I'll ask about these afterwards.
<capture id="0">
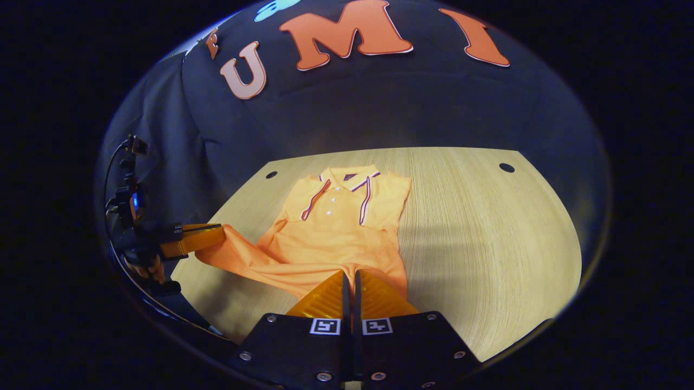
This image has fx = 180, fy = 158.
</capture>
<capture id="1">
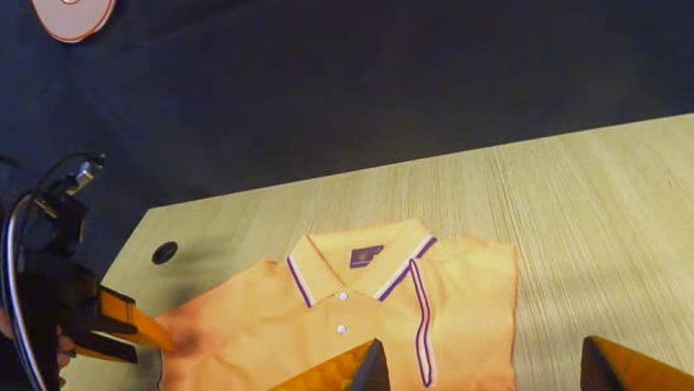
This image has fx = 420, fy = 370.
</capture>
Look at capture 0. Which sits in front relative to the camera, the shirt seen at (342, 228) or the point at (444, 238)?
The point at (444, 238)
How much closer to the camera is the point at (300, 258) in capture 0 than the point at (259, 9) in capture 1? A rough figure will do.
14 cm
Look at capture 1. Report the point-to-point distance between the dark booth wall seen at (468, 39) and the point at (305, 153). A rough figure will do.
28 cm
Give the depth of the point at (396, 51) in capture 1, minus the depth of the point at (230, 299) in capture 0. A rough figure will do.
22 cm
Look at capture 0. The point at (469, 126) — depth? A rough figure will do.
40 cm
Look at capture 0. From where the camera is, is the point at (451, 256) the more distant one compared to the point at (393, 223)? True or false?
False
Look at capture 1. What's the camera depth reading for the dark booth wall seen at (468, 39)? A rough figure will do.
41 cm
